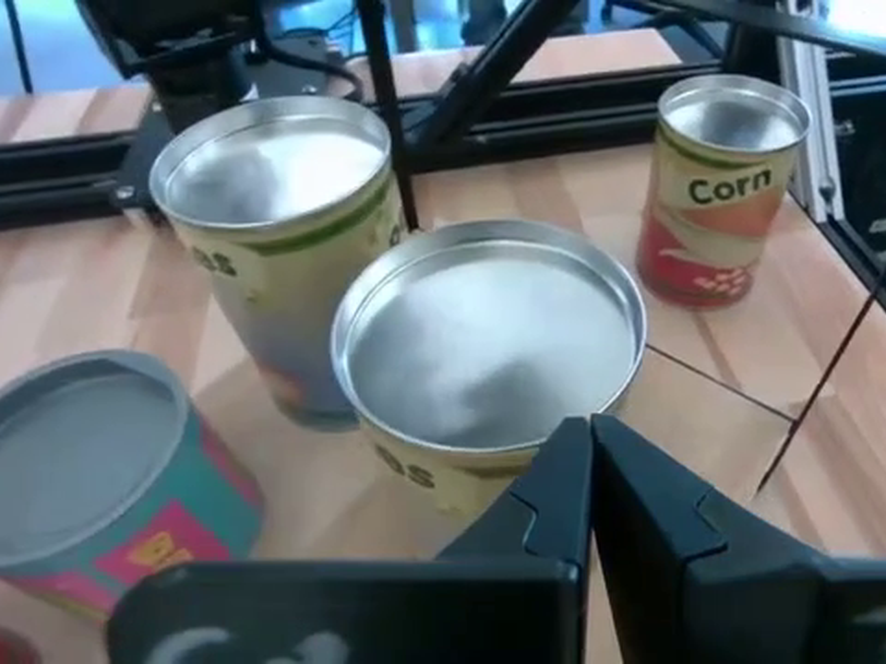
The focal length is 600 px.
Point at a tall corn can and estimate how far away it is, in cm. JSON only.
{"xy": [731, 130], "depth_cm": 23.8}
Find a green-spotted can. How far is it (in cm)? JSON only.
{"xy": [275, 196], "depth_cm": 15.2}
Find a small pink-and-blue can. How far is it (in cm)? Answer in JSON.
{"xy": [95, 489], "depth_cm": 14.5}
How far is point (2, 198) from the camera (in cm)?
35.7
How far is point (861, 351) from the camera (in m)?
0.285
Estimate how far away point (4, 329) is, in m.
0.311
